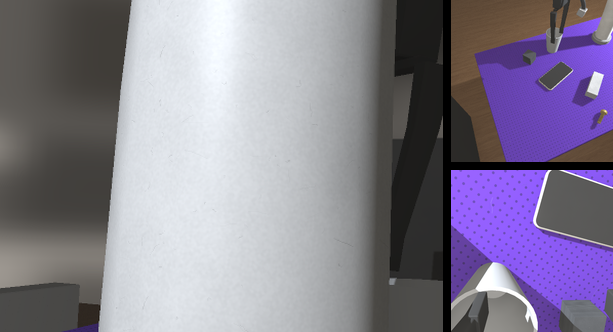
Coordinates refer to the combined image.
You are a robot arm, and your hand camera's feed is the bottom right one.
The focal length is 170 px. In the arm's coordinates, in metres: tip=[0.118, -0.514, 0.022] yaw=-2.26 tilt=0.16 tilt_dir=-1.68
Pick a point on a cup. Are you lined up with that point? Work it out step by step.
Cup: at (499, 302)
Where the gripper would land: (522, 258)
Offset right in the picture ≈ -0.031 m
Offset up in the picture ≈ -0.050 m
Picture right, in the arm's axes = (cos(yaw), sin(yaw)) = (cos(-2.26), sin(-2.26)) = (-0.636, -0.772)
Picture up, in the arm's axes = (-sin(yaw), cos(yaw)) = (0.772, -0.636)
Move = offset right * picture right + offset up * picture up = -0.031 * (-0.636, -0.772) + (-0.050) * (0.772, -0.636) = (-0.019, 0.056) m
Goal = tip + move = (0.118, -0.514) + (-0.019, 0.056) = (0.099, -0.458) m
Length of the move = sqrt((-0.019)^2 + 0.056^2) = 0.059 m
Lined up (within 0.02 m)? 0.059 >= 0.02, so no
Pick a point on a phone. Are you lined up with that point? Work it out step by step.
Phone: at (584, 210)
Where the gripper would land: (522, 258)
Offset right in the picture ≈ 0.077 m
Offset up in the picture ≈ 0.058 m
Picture right, in the arm's axes = (cos(yaw), sin(yaw)) = (cos(-2.26), sin(-2.26)) = (-0.636, -0.772)
Picture up, in the arm's axes = (-sin(yaw), cos(yaw)) = (0.772, -0.636)
Move = offset right * picture right + offset up * picture up = 0.077 * (-0.636, -0.772) + 0.058 * (0.772, -0.636) = (-0.004, -0.096) m
Goal = tip + move = (0.118, -0.514) + (-0.004, -0.096) = (0.114, -0.610) m
Length of the move = sqrt((-0.004)^2 + (-0.096)^2) = 0.096 m
Lined up (within 0.02 m)? 0.096 >= 0.02, so no
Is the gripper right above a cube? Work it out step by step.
Cube: at (581, 317)
Where the gripper would land: (522, 258)
Offset right in the picture ≈ 0.063 m
Offset up in the picture ≈ -0.065 m
Picture right, in the arm's axes = (cos(yaw), sin(yaw)) = (cos(-2.26), sin(-2.26)) = (-0.636, -0.772)
Picture up, in the arm's axes = (-sin(yaw), cos(yaw)) = (0.772, -0.636)
Move = offset right * picture right + offset up * picture up = 0.063 * (-0.636, -0.772) + (-0.065) * (0.772, -0.636) = (-0.090, -0.007) m
Goal = tip + move = (0.118, -0.514) + (-0.090, -0.007) = (0.028, -0.521) m
Length of the move = sqrt((-0.090)^2 + (-0.007)^2) = 0.090 m
Lined up (within 0.02 m)? 0.090 >= 0.02, so no
